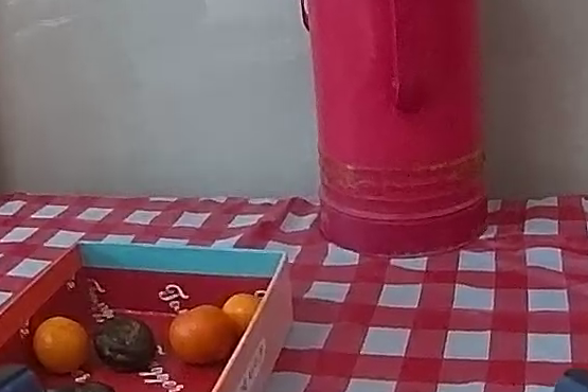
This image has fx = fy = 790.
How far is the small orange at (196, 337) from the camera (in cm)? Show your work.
True size ≈ 4.5 cm
Edges: (171, 351), (231, 320)
Apparent size = sqrt((231 - 171)^2 + (351 - 320)^2) = 68 px
Distance = focal length * true size / apparent size = 790 * 4.5 / 68 = 52.3 cm
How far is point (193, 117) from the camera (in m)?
0.823
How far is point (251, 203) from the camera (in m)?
0.786
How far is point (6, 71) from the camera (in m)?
0.865
